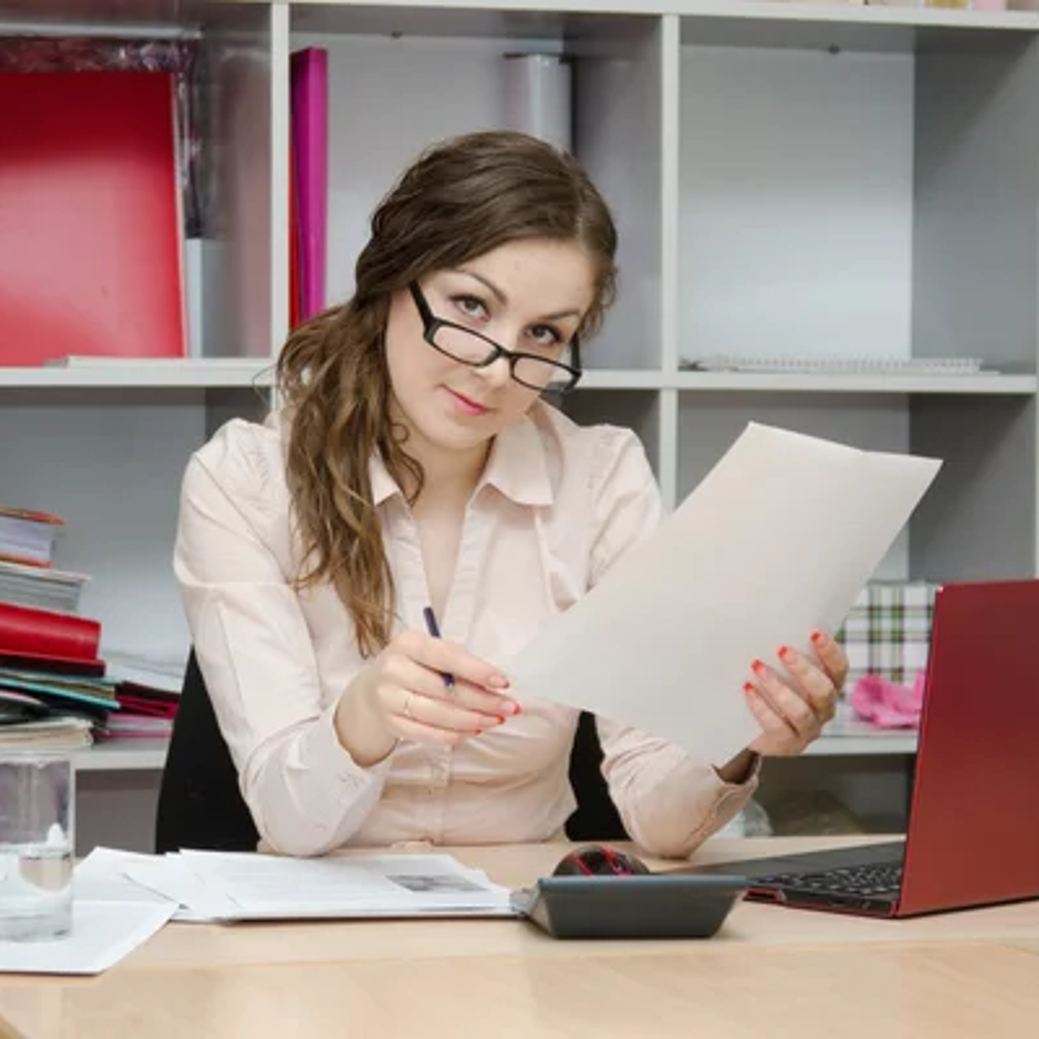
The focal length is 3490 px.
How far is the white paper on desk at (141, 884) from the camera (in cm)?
216.5
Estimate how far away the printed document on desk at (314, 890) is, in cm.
214.6
